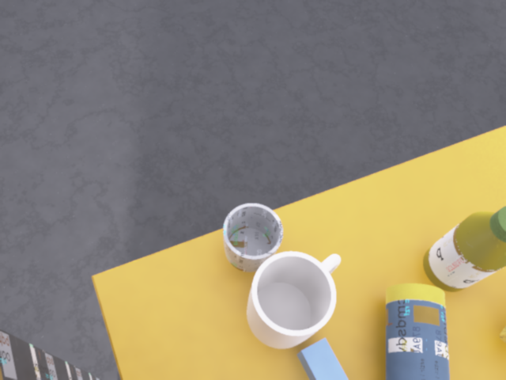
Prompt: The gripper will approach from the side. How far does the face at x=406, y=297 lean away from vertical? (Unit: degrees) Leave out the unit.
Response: 52

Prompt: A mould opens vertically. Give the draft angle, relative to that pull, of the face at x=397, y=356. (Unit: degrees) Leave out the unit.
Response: 30

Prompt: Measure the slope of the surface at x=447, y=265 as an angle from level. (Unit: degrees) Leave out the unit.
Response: 90

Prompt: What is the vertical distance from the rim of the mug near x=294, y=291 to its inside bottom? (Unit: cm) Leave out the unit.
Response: 7.4

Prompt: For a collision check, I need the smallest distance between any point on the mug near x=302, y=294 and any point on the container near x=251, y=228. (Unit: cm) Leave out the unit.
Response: 0.9

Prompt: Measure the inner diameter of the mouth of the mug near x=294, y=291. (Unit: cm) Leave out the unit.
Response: 6.2

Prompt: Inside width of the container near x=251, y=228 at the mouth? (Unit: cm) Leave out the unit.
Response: 5.1

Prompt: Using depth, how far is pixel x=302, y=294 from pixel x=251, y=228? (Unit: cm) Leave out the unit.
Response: 8.7

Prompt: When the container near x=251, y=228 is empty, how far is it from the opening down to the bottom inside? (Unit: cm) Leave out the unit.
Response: 4.7

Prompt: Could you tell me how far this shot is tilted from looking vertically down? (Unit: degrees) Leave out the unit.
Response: 28

